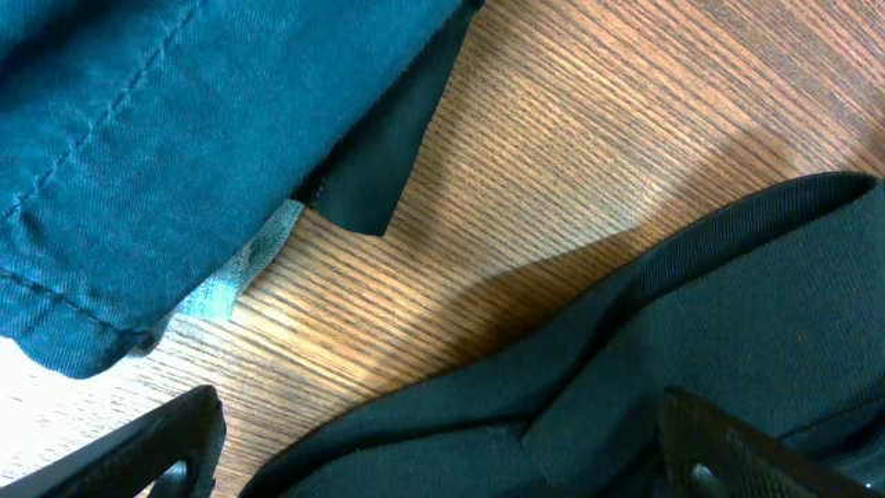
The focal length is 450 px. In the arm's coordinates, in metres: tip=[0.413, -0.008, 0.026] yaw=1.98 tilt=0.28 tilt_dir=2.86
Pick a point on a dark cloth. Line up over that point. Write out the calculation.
Dark cloth: pixel (739, 316)
Where the gripper would land: (417, 335)
Error right in the picture ≈ 0.094 m
Error up in the picture ≈ 0.006 m
Picture right, in the arm's axes = (cos(yaw), sin(yaw)) = (cos(1.98), sin(1.98)) = (-0.398, 0.917)
Picture up, in the arm's axes = (-sin(yaw), cos(yaw)) = (-0.917, -0.398)
Move = error right · picture right + error up · picture up = 0.094 · (-0.398, 0.917) + 0.006 · (-0.917, -0.398) = (-0.043, 0.084) m
Target = tip + move = (0.413, -0.008) + (-0.043, 0.084) = (0.370, 0.076) m
Distance to move = √((-0.043)² + 0.084²) = 0.094 m
Lined up already (within 0.02 m)? 0.094 ≥ 0.02, so no
